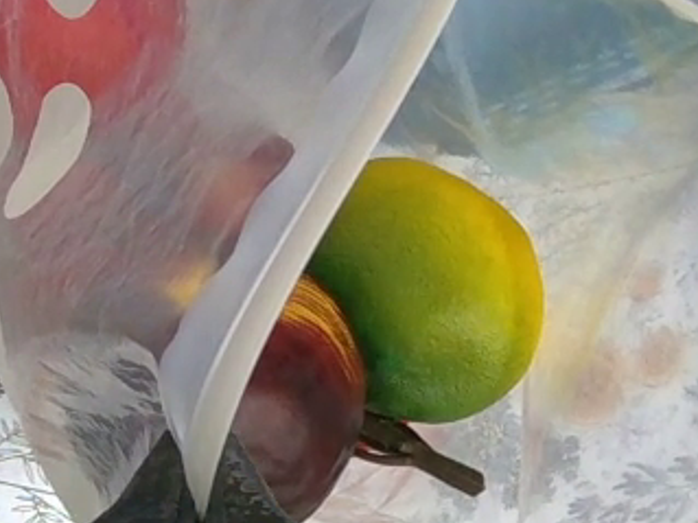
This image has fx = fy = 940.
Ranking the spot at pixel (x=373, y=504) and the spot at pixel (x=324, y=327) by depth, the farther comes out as the spot at pixel (x=373, y=504).
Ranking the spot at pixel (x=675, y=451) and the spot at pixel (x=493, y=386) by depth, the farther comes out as the spot at pixel (x=675, y=451).
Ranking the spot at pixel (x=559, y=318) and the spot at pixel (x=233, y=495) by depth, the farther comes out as the spot at pixel (x=559, y=318).
